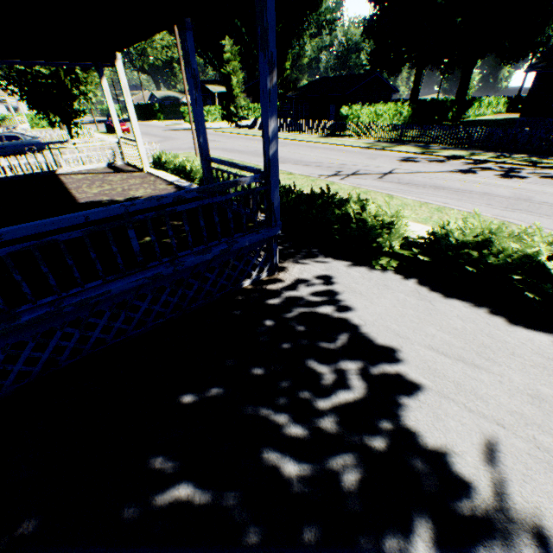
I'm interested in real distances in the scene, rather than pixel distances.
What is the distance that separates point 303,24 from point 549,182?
230ft

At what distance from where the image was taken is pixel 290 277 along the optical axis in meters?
5.79

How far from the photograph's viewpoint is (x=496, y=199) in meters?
9.62

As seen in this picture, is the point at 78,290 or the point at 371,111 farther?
the point at 371,111

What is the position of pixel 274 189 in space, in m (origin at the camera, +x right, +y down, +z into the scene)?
(-0.04, -1.57, 4.99)

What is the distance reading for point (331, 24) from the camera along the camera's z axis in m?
54.4

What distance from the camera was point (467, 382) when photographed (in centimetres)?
358

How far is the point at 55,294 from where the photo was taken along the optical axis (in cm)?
381

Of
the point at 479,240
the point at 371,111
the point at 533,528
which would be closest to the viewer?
the point at 533,528

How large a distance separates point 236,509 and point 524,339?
4580 millimetres

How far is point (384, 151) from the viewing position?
60.5 ft

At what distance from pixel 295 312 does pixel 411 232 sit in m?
3.49

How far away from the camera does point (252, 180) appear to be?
4680 millimetres

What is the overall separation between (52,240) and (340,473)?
4.08 metres

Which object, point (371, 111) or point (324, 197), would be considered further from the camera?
point (371, 111)

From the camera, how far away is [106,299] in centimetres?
396

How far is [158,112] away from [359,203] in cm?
6240

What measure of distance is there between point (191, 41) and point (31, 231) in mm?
4806

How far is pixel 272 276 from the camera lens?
5.87m

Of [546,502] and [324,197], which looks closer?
[546,502]

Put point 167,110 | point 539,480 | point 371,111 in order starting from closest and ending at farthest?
point 539,480 → point 371,111 → point 167,110

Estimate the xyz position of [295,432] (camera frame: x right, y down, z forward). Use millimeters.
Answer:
(219, 1754, 3109)

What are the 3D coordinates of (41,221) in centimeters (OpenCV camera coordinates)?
(-266, -62, 313)
